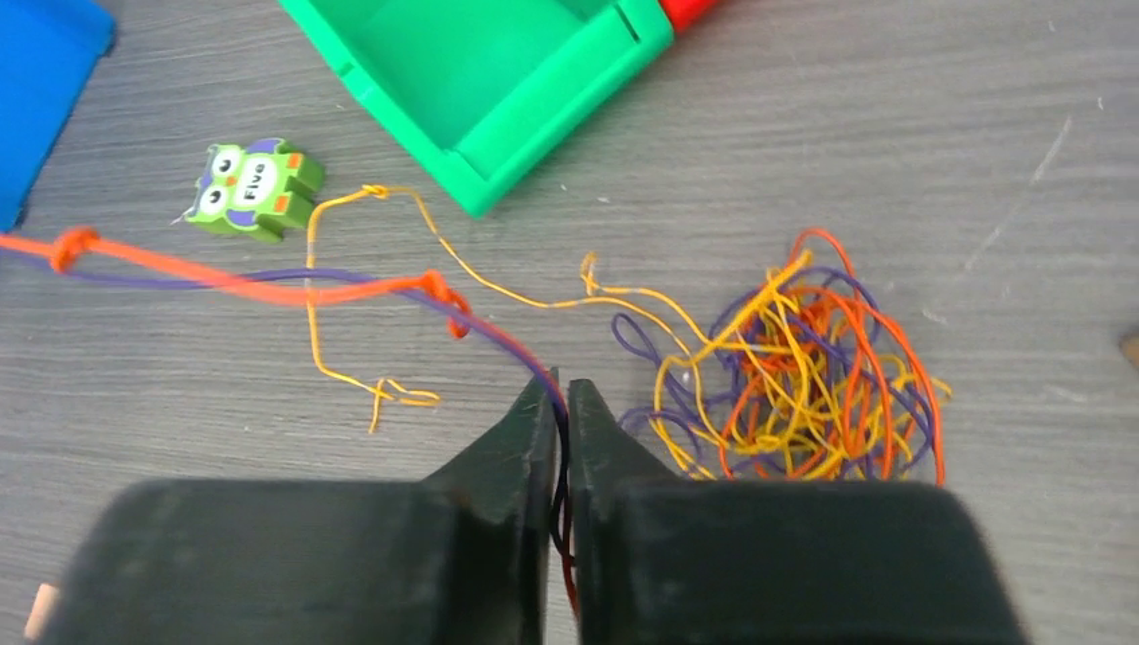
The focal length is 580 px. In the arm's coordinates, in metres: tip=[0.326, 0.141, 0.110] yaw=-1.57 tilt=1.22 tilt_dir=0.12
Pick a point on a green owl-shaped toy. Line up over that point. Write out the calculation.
Green owl-shaped toy: pixel (258, 184)
Spot straight below the gripper: (635, 437)
Gap right in the image: about -0.195 m
Gap up in the image: about 0.136 m
Image right, in the arm's axes = (cos(yaw), sin(yaw)) = (cos(-1.57), sin(-1.57)) = (0.001, -1.000)
Image up, in the arm's axes = (-sin(yaw), cos(yaw)) = (1.000, 0.001)
Move = gap right * image right + gap up * image up = -0.195 * (0.001, -1.000) + 0.136 * (1.000, 0.001) = (0.136, 0.195) m
New position = tip + move = (0.326, 0.141) + (0.136, 0.195) = (0.462, 0.336) m
Length of the move = sqrt(0.136^2 + 0.195^2) = 0.238 m
Lined up before the move (within 0.02 m)? 0.238 >= 0.02, so no
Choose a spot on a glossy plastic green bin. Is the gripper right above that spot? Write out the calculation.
Glossy plastic green bin: pixel (480, 74)
Spot straight below the gripper: (635, 437)
Gap right in the image: about -0.076 m
Gap up in the image: about 0.192 m
Image right, in the arm's axes = (cos(yaw), sin(yaw)) = (cos(-1.57), sin(-1.57)) = (0.001, -1.000)
Image up, in the arm's axes = (-sin(yaw), cos(yaw)) = (1.000, 0.001)
Move = gap right * image right + gap up * image up = -0.076 * (0.001, -1.000) + 0.192 * (1.000, 0.001) = (0.192, 0.076) m
New position = tip + move = (0.326, 0.141) + (0.192, 0.076) = (0.518, 0.217) m
Length of the move = sqrt(0.192^2 + 0.076^2) = 0.206 m
Lined up (within 0.02 m)? 0.206 >= 0.02, so no
